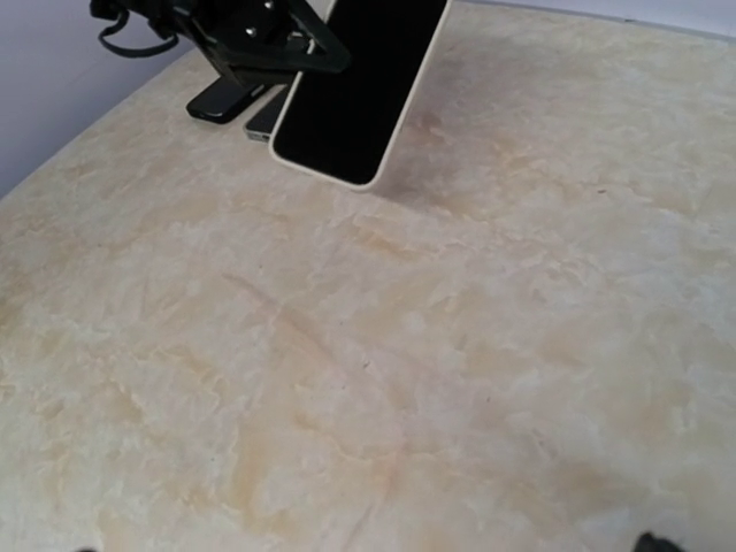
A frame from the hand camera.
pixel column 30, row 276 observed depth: 20.0 inches
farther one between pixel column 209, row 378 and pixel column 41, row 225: Pixel column 41, row 225
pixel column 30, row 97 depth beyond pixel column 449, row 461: 15.1 inches
